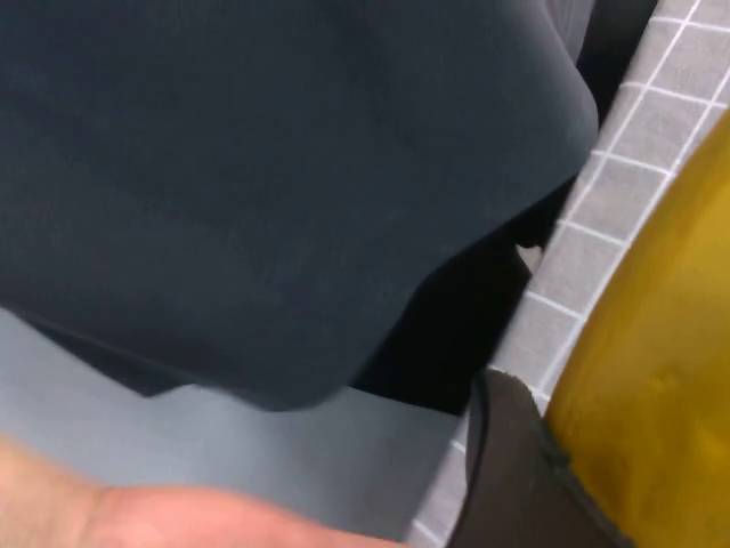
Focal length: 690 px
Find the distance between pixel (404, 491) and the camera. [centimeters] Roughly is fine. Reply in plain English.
The camera is separated from pixel (404, 491) by 46 cm.

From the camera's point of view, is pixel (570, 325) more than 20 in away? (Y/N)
N

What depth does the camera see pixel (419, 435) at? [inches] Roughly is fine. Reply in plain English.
Pixel (419, 435) sits 19 in from the camera.

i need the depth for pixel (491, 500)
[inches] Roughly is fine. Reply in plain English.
Pixel (491, 500) has a depth from the camera of 3 in.

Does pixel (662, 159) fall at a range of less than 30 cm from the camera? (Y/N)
N

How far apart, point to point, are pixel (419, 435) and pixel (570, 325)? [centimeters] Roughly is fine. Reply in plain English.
Going straight from pixel (419, 435) to pixel (570, 325) covers 14 cm.

